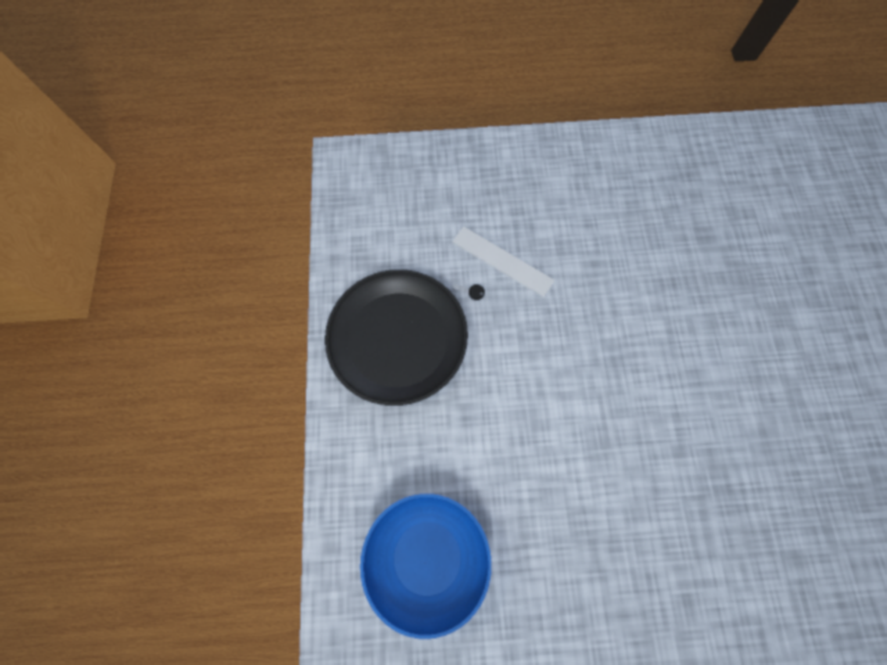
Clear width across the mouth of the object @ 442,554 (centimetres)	11.8 centimeters
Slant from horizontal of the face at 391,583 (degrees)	31°
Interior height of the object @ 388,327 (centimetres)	1.6 centimeters
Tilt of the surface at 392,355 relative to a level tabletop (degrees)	0°
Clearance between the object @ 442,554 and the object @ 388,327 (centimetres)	9.3 centimeters
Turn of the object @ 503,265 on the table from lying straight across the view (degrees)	34°
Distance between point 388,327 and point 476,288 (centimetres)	11.5 centimeters
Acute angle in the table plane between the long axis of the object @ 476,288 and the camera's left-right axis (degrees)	25°
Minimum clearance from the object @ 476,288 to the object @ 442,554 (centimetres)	22.6 centimeters
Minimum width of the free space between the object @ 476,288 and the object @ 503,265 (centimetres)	3.0 centimeters
